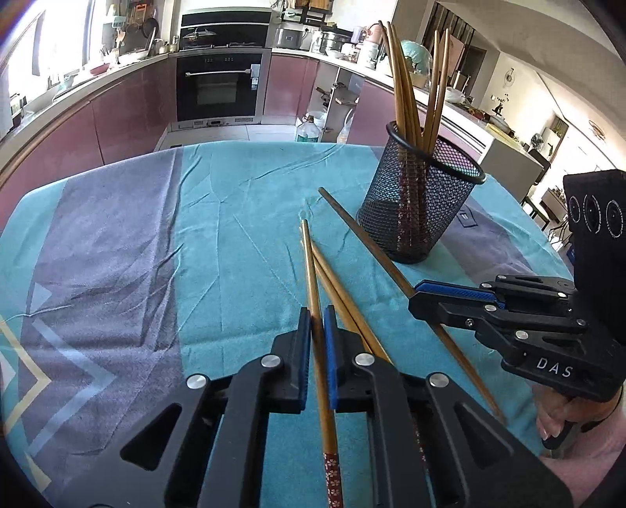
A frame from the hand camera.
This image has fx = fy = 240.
camera to the surface at x=220, y=253 distance pls
Reply in plain English.
Answer:
Close to 16.4 cm.
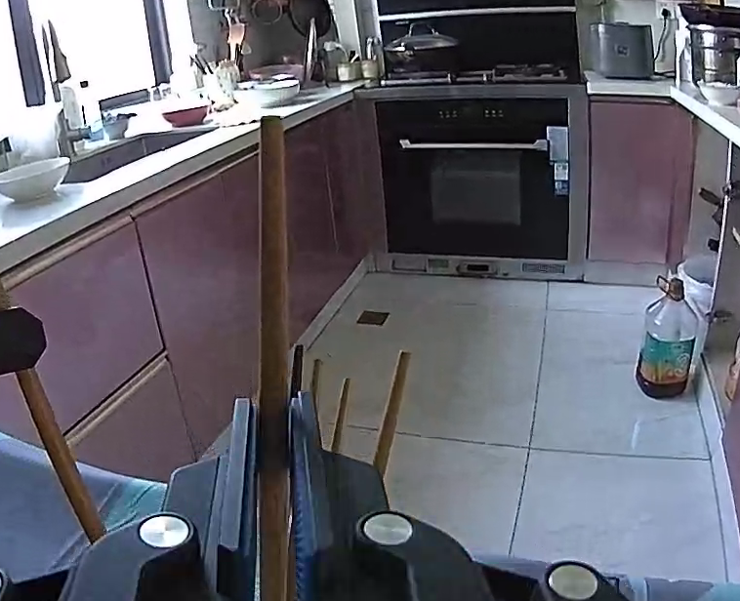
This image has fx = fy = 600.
camera to the surface at x=61, y=210 distance pls
Reply in plain English.
Answer:
Close to 94.1 cm.
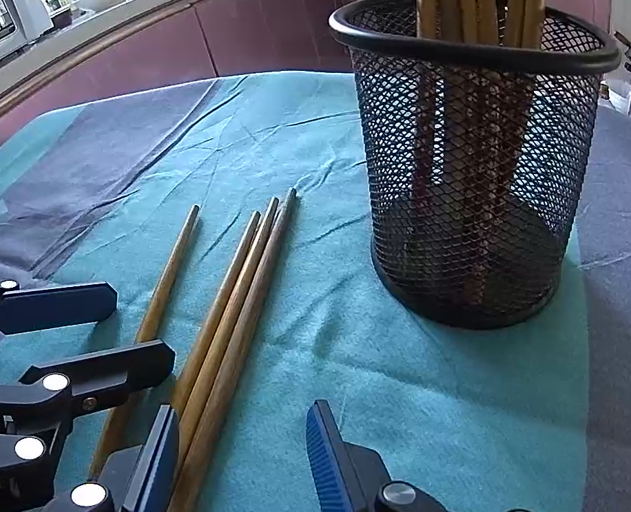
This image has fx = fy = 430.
camera to the surface at x=69, y=257 distance pls
Reply in plain English.
Answer:
Close to 20.2 cm.
